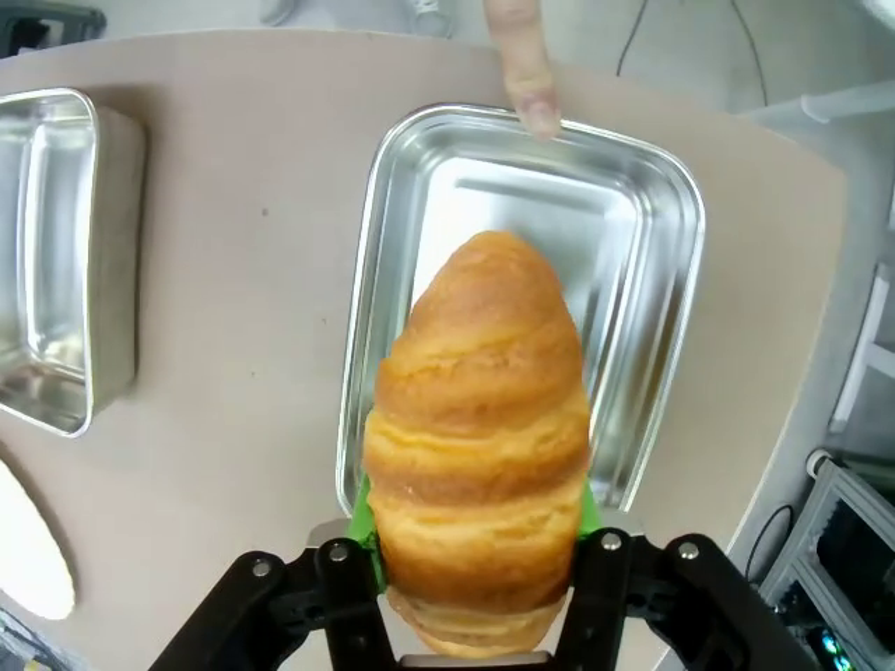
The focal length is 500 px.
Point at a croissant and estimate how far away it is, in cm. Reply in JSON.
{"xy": [478, 441], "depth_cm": 10.1}
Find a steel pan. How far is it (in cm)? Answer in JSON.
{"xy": [367, 280], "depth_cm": 19.0}
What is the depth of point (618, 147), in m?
0.18
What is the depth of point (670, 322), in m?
0.19
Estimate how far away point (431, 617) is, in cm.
10.7
